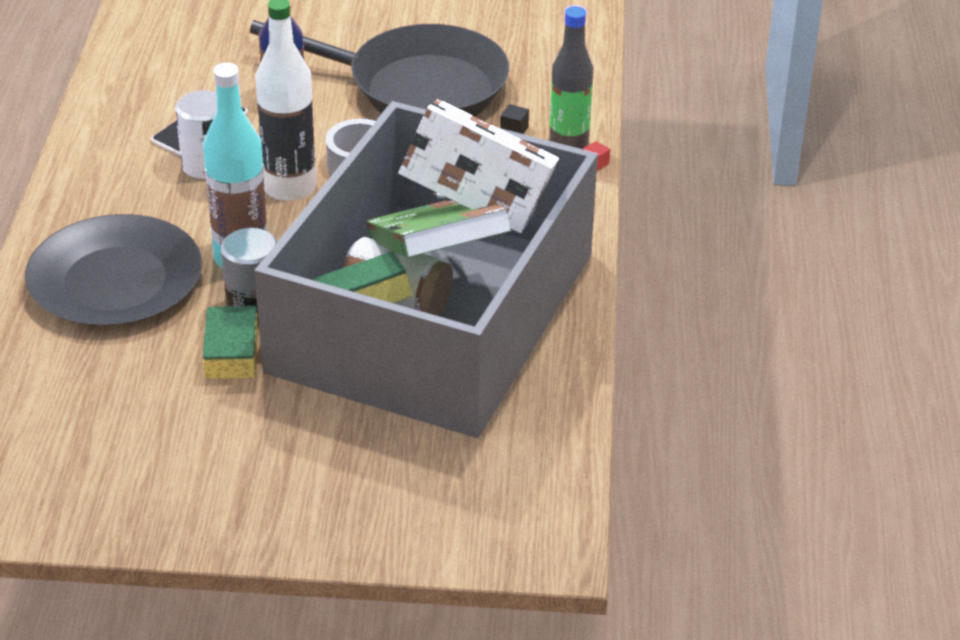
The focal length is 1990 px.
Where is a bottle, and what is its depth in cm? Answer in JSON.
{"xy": [572, 85], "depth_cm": 283.5}
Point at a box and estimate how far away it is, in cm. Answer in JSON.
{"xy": [477, 163], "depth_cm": 253.6}
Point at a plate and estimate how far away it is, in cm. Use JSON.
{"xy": [113, 269], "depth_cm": 270.3}
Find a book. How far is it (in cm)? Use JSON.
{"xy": [436, 227], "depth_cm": 247.7}
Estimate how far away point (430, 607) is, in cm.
329.0
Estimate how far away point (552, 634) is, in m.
3.250
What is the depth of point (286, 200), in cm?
283.2
